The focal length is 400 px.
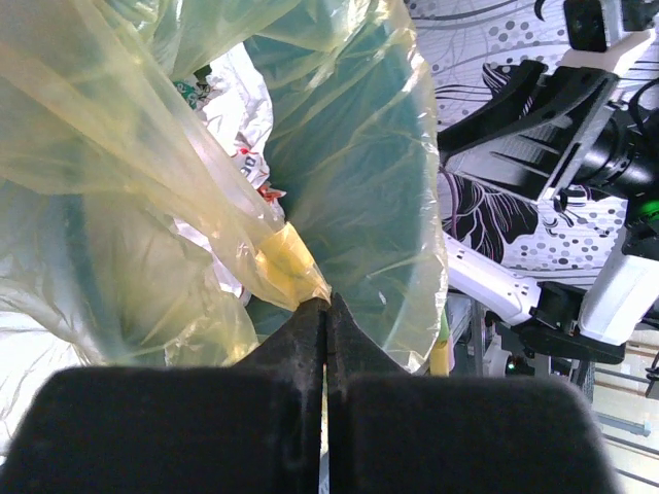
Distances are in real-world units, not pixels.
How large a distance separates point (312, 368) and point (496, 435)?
0.05 metres

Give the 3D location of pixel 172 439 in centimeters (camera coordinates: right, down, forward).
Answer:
(-1.2, 1.5, 3.1)

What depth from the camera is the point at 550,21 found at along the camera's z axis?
0.65 meters

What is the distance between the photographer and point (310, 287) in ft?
0.42

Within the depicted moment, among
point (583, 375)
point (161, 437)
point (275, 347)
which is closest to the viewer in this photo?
point (161, 437)

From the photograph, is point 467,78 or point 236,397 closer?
point 236,397

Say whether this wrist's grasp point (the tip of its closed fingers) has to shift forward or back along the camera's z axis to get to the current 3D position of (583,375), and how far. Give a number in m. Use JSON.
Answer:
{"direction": "forward", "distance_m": 0.545}

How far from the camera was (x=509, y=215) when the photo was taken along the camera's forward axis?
815 mm

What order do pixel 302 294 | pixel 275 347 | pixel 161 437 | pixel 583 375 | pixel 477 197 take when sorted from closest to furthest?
pixel 161 437
pixel 275 347
pixel 302 294
pixel 583 375
pixel 477 197

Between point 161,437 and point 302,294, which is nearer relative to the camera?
point 161,437

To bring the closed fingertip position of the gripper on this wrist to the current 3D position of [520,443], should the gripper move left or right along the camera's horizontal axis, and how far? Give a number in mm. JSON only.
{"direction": "right", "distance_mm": 17}

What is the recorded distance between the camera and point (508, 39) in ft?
2.29

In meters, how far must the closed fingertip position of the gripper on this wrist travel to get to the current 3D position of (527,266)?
0.80

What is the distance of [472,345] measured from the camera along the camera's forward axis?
1408mm

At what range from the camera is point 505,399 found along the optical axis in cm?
3.3

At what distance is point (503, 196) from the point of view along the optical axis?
80.6 cm

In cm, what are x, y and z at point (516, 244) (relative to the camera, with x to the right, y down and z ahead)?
(38.9, -1.8, 82.7)

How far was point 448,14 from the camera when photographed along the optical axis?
2.417 ft

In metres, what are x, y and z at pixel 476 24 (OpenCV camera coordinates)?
(0.267, -0.416, 0.717)

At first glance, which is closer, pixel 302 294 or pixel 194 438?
pixel 194 438

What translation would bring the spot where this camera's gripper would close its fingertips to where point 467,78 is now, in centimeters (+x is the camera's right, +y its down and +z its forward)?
(26.8, -35.0, 61.1)

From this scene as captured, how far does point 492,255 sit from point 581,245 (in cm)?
17.0

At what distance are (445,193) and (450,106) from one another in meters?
0.18

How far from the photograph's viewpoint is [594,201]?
0.71m

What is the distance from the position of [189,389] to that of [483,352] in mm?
1521

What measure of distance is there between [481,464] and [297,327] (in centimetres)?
7.5

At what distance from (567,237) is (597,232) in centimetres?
5.0
